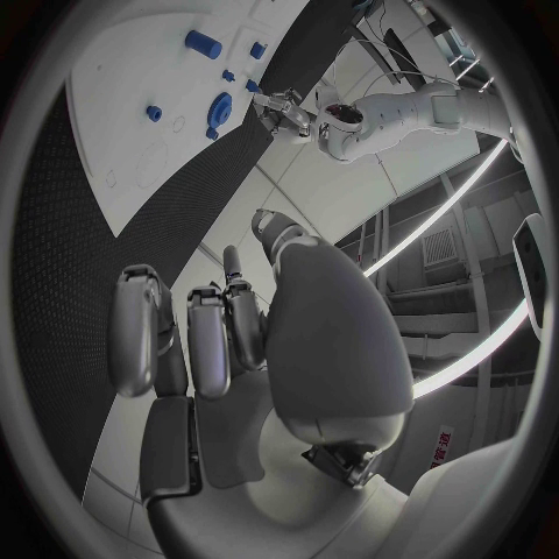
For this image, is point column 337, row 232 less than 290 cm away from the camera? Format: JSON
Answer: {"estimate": true}
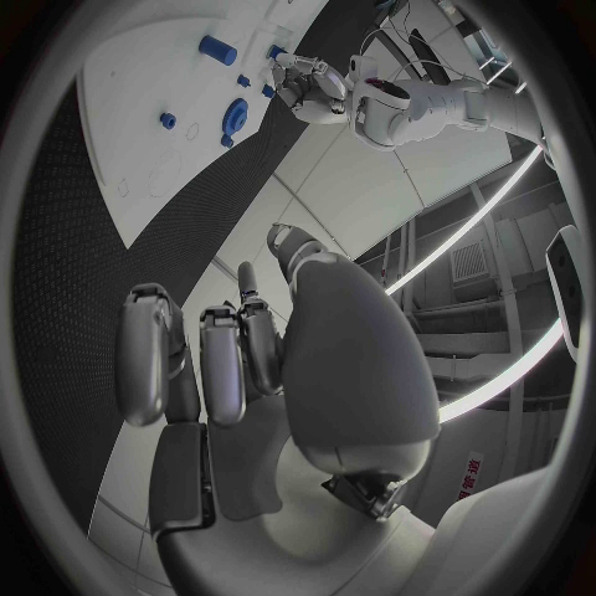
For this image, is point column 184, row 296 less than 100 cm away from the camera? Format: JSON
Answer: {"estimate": true}
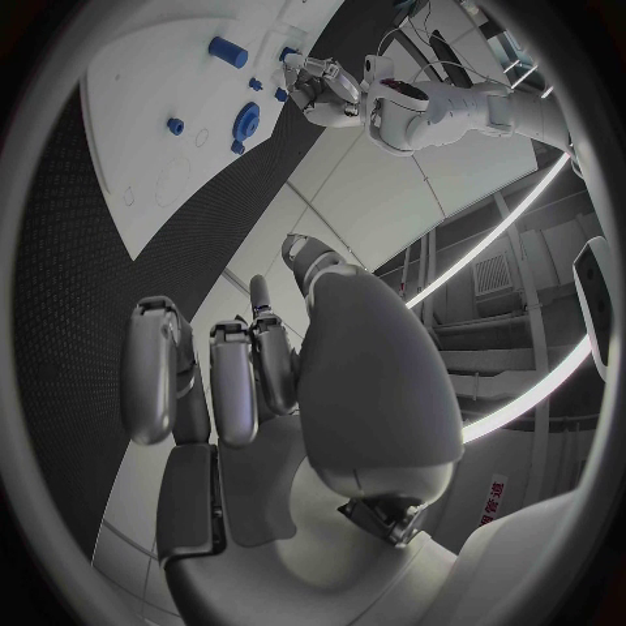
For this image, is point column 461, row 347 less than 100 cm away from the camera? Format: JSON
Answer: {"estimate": false}
